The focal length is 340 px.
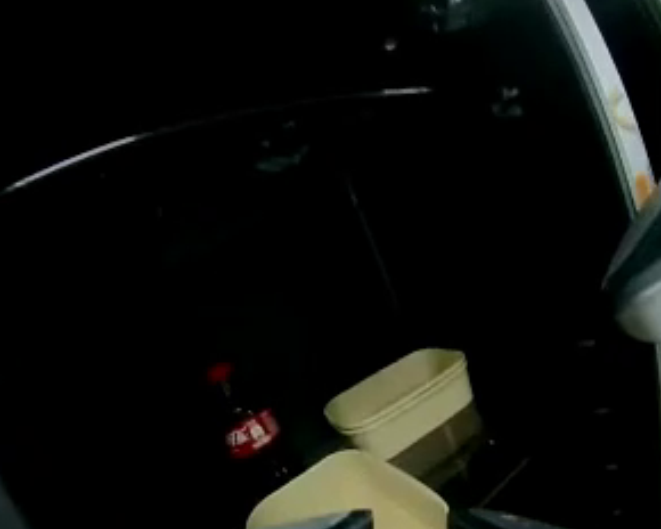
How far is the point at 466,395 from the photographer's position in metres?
0.348

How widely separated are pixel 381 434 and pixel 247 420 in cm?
13.0

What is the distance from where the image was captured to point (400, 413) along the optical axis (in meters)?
0.310

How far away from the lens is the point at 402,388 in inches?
16.23

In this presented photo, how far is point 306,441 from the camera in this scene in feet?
1.267

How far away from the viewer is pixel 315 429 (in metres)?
0.394

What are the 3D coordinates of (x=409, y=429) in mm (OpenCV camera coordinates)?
(77, 166, 314)

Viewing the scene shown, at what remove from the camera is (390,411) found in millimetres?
308

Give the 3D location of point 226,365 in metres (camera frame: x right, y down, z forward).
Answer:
(-0.101, 0.093, 0.321)

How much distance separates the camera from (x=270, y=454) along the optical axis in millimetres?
298

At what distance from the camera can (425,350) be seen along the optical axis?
0.432m
